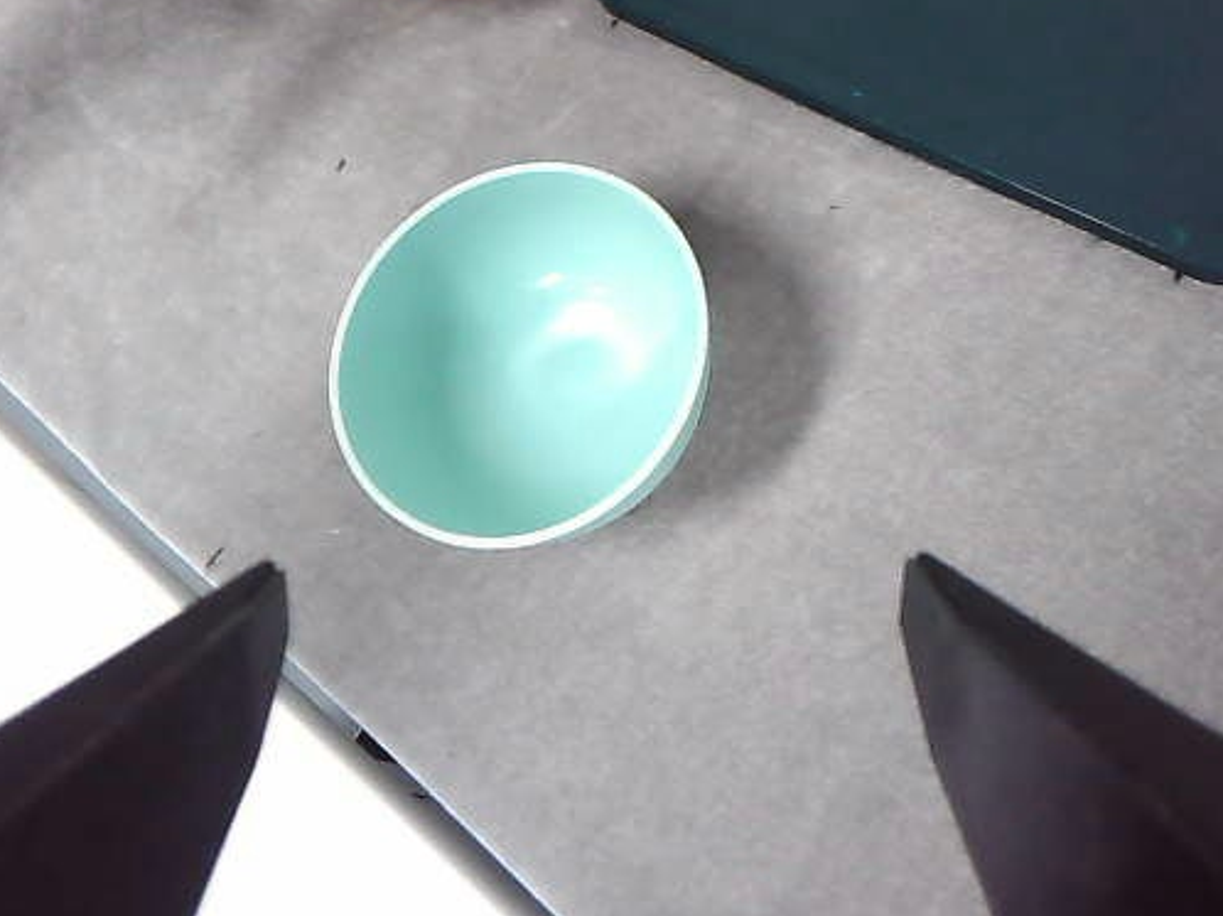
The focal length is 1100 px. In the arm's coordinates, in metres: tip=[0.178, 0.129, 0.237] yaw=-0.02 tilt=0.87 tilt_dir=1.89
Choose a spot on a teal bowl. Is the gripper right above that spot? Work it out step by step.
Teal bowl: at (516, 362)
Where the gripper would land: (873, 750)
Error right in the image ≈ -0.104 m
Error up in the image ≈ 0.123 m
Image right, in the arm's axes = (cos(yaw), sin(yaw)) = (cos(-0.02), sin(-0.02)) = (1.000, -0.020)
Image up, in the arm's axes = (-sin(yaw), cos(yaw)) = (0.020, 1.000)
Move = error right × image right + error up × image up = -0.104 × (1.000, -0.020) + 0.123 × (0.020, 1.000) = (-0.102, 0.125) m
Target = tip + move = (0.178, 0.129) + (-0.102, 0.125) = (0.076, 0.254) m
Distance to move = √((-0.102)² + 0.125²) = 0.161 m
Lined up (within 0.02 m)? 0.161 ≥ 0.02, so no
